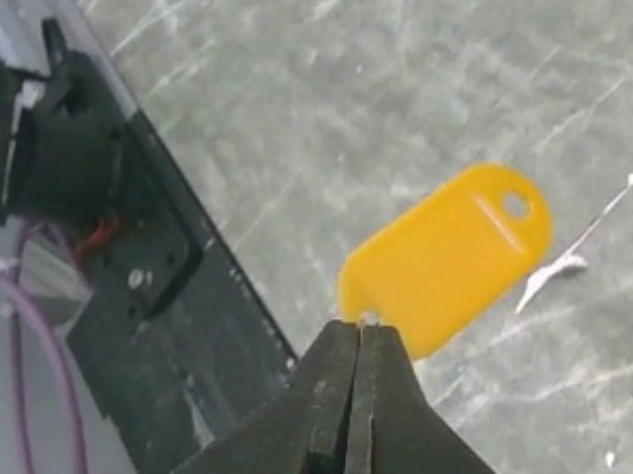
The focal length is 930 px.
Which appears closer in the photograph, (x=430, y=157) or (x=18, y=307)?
(x=430, y=157)

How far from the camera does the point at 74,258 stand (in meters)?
0.569

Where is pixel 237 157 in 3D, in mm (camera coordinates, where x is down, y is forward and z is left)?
(-43, 504, 41)

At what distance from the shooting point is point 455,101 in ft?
1.348

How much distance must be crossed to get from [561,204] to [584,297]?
3.9 cm

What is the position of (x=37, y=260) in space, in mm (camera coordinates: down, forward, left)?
(15, 599, 172)

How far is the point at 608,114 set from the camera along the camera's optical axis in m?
0.359

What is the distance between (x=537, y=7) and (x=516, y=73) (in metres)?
0.030

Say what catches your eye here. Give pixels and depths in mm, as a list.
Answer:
- flat orange-yellow key (447, 256): 158 mm

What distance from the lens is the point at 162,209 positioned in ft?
1.730

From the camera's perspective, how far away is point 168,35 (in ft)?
1.855

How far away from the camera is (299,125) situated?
0.476 metres

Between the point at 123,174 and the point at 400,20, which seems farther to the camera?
the point at 123,174

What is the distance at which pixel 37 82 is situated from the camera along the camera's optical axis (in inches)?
24.65

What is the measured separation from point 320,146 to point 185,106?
0.377ft

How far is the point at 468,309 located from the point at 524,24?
26.3 cm

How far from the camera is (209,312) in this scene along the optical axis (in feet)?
1.633

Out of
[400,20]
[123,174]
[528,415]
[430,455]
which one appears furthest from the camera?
[123,174]
